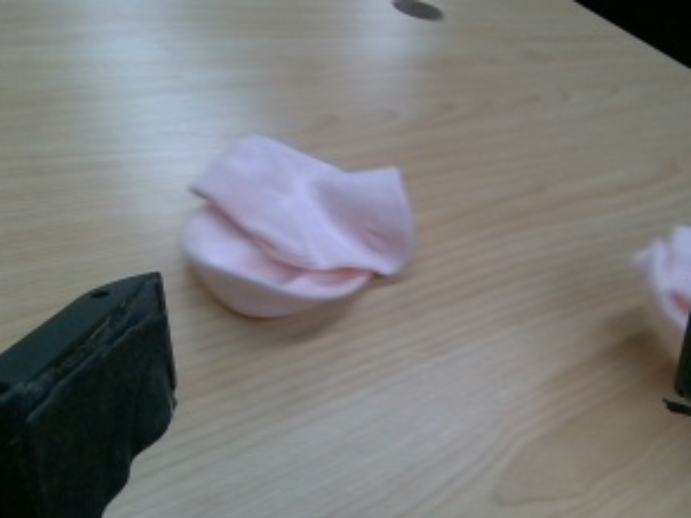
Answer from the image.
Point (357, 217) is 1.6 cm above the table.
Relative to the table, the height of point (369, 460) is 0.0 cm.
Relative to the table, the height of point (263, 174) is 1.7 cm.
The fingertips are 7.7 cm off the table.
